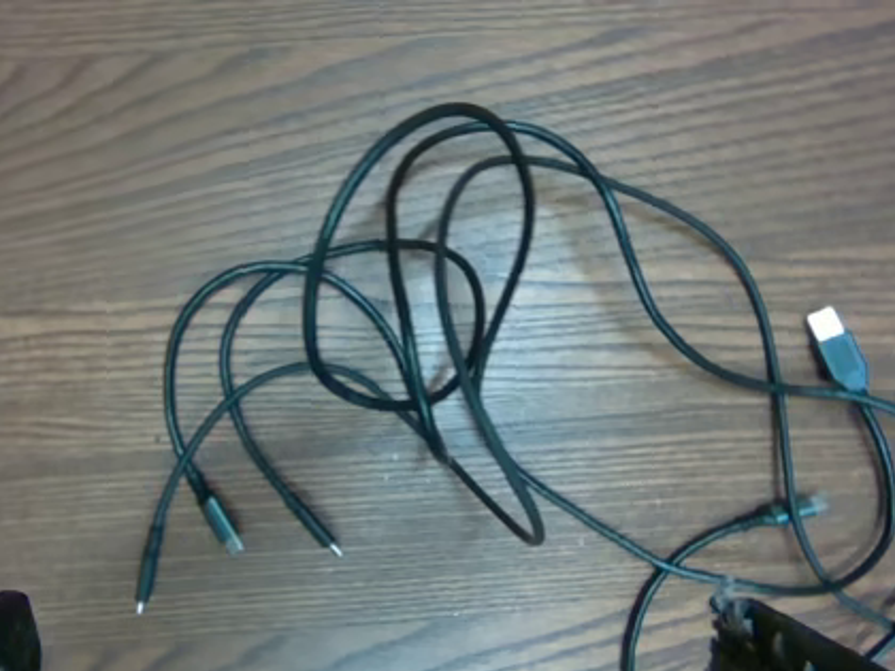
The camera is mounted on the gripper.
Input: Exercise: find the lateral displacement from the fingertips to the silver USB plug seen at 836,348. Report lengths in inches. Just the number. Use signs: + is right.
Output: +8.7
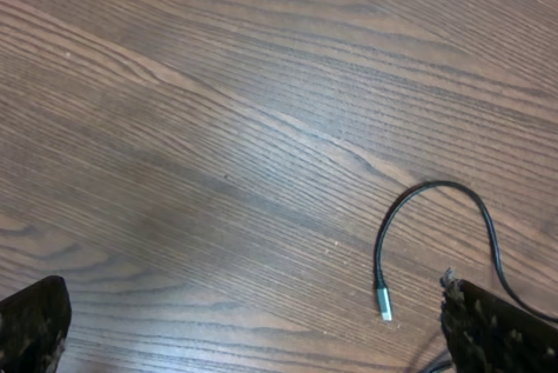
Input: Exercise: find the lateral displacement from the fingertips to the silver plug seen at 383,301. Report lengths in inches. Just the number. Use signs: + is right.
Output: +4.3
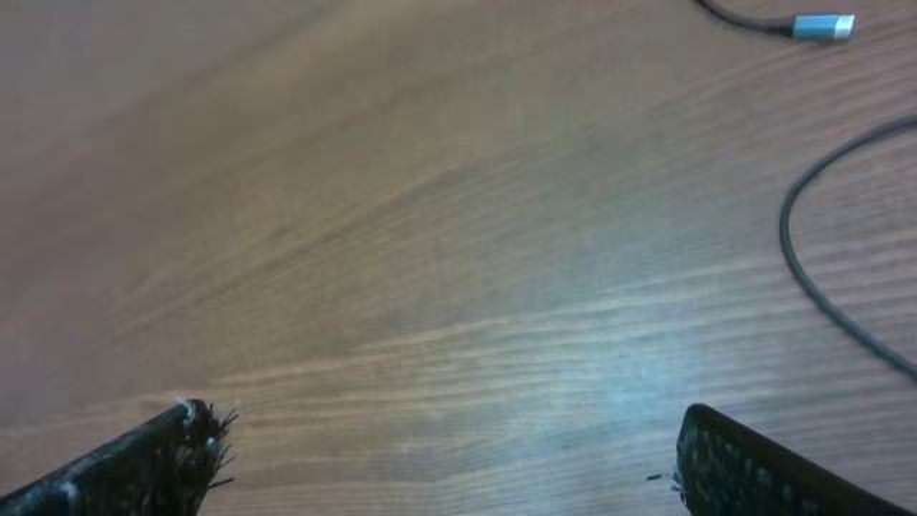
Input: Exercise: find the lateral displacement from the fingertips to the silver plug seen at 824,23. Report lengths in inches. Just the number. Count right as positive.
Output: +8.5
